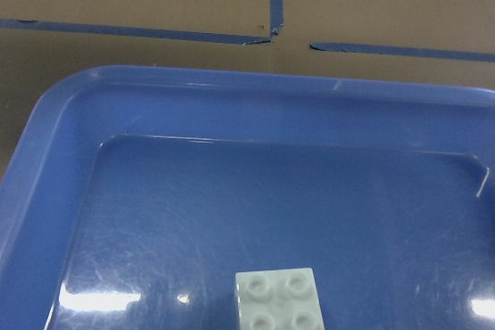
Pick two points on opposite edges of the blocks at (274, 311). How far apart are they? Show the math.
Actual span ≈ 3.2 cm
Edges: (238, 314), (320, 308)
Apparent span = sqrt((320 - 238)^2 + (314 - 308)^2) = 82 px
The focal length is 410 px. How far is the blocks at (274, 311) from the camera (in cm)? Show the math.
Distance from the camera = focal length * actual span / apparent span = 410 * 3.2 / 82 = 16.0 cm
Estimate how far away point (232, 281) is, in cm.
18.7
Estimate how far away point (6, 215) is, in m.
0.164
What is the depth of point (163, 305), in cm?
17.9
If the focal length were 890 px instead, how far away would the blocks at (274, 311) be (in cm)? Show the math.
Distance from the camera = focal length * actual span / apparent span = 890 * 3.2 / 82 = 34.7 cm
